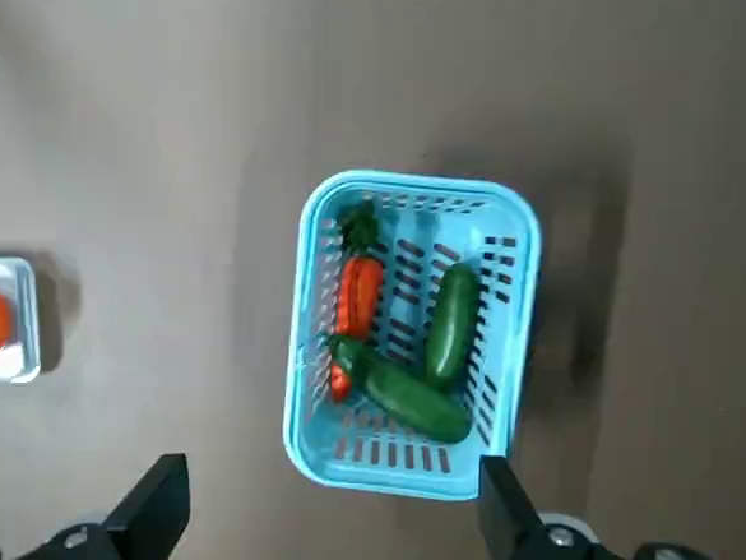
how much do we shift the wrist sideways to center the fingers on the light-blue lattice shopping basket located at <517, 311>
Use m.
0.14 to the right

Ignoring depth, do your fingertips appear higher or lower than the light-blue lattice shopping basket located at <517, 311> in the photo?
lower

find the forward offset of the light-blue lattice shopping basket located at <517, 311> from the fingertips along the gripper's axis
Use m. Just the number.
0.27

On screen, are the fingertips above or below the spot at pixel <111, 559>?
above

